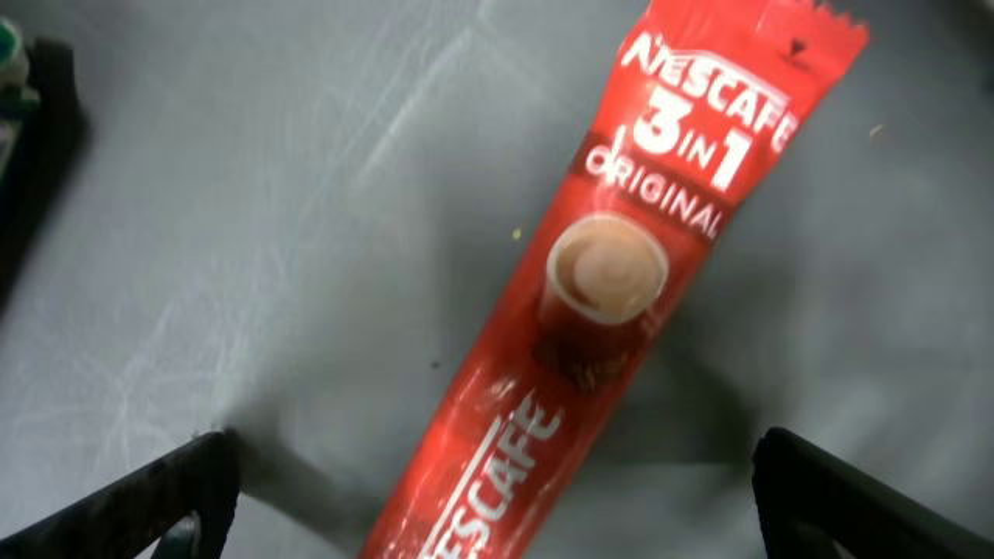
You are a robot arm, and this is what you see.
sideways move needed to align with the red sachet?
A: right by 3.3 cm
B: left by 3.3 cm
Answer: A: right by 3.3 cm
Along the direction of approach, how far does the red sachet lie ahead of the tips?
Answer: 0.6 cm
